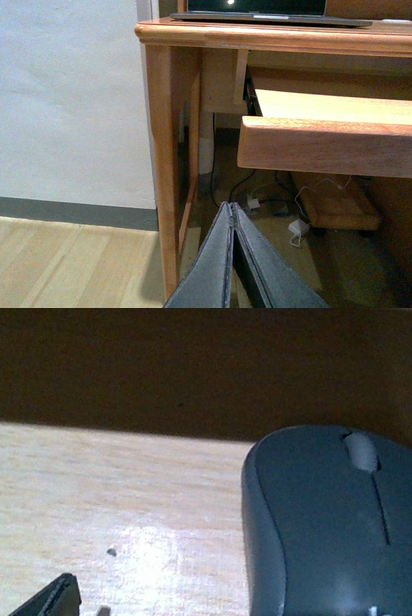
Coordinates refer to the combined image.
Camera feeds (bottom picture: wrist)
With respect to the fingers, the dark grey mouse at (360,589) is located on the right.
